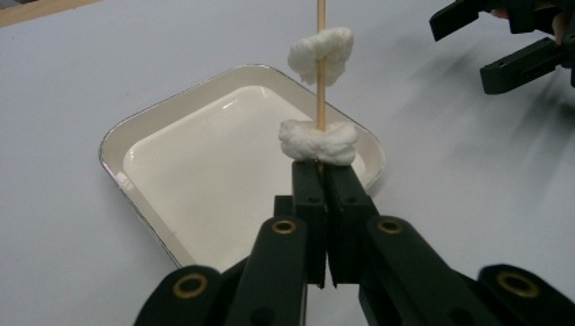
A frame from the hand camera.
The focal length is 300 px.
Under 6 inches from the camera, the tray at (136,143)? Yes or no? No
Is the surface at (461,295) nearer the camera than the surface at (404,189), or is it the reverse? The surface at (461,295)
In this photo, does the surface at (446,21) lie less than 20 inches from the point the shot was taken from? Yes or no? Yes
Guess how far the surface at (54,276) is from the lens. Around 6.2 inches
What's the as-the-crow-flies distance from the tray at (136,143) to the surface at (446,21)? Around 11.4 inches
